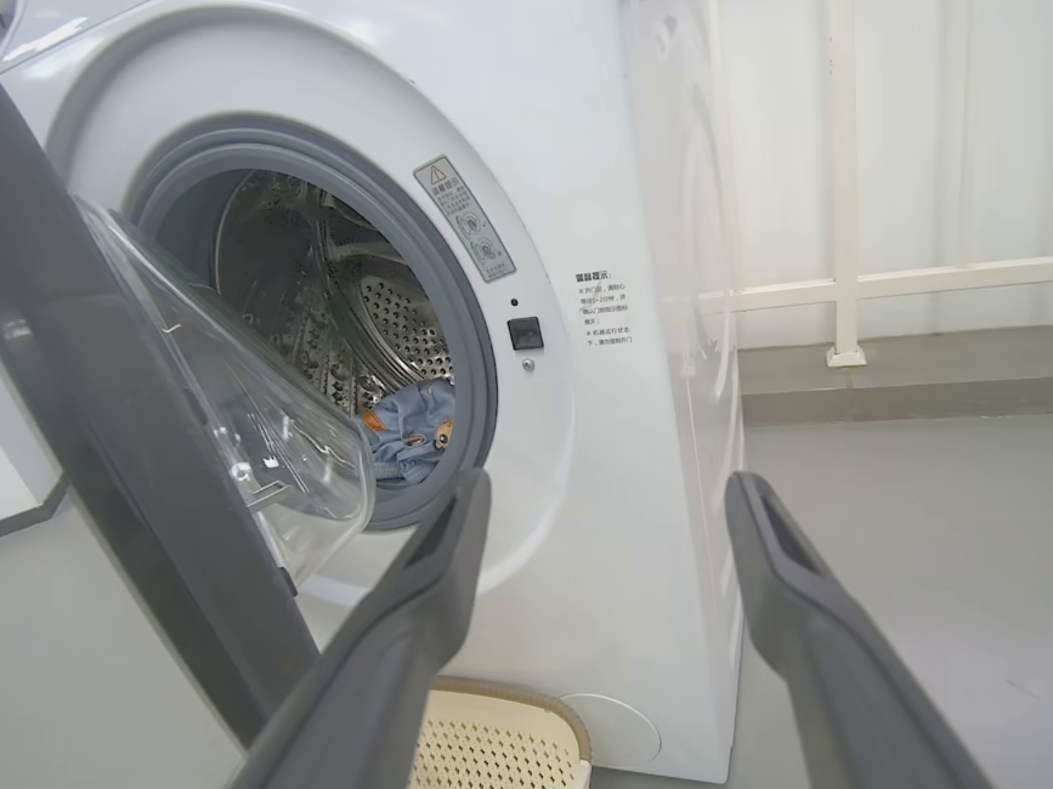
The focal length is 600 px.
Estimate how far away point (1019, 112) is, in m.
1.009
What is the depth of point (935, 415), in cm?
111.6
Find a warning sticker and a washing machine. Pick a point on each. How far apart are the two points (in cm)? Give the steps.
Warning sticker: at (437, 175), depth: about 37.5 cm
Washing machine: at (405, 141), depth: about 37.1 cm
Gap across the image: about 2.8 cm
Depth gap = 37.5 - 37.1 = 0.4 cm
Distance = sqrt(gap across the image^2 + depth gap^2) = sqrt(2.8^2 + 0.4^2) = 2.8 cm
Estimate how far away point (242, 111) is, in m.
0.392
